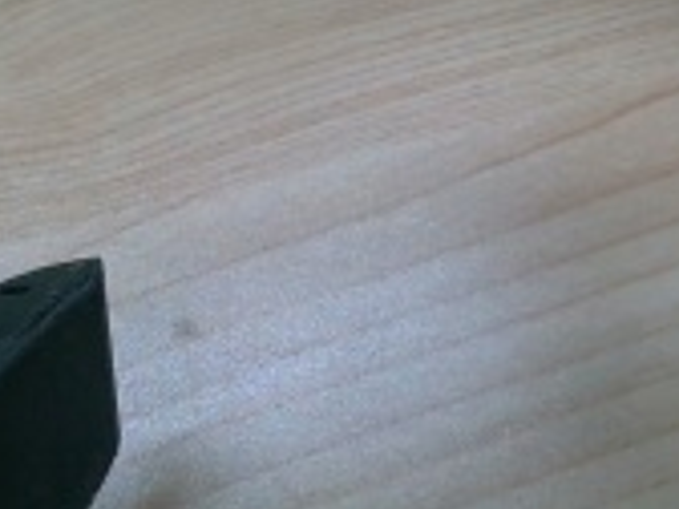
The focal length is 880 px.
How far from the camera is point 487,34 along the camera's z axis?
148 millimetres

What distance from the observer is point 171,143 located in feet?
0.45

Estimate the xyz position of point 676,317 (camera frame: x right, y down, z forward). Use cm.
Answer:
(4.8, 0.9, 12.2)

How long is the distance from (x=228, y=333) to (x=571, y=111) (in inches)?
2.58

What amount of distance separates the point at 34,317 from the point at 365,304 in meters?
0.05

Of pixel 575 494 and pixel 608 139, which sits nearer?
pixel 575 494

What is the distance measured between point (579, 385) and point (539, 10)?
0.07m

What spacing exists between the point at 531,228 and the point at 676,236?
0.071 ft

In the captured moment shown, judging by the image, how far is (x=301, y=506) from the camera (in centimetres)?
10.9

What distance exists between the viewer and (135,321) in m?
0.12

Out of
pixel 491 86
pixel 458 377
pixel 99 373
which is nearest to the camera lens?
pixel 99 373

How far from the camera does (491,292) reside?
0.408 ft

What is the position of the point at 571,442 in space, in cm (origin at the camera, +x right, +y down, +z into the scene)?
(3.0, 2.5, 11.3)

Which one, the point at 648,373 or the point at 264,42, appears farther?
the point at 264,42

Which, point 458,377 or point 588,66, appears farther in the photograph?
point 588,66

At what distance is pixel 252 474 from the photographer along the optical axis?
111 mm

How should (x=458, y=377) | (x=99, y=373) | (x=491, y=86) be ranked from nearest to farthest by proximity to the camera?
1. (x=99, y=373)
2. (x=458, y=377)
3. (x=491, y=86)

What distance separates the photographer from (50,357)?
0.264ft

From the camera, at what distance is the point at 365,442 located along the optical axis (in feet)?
0.37

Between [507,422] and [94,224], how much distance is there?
6.5 cm

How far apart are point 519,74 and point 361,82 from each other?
26 millimetres

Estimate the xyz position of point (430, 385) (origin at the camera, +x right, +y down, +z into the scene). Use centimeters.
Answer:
(1.2, 1.8, 11.7)

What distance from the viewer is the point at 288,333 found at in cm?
12.1
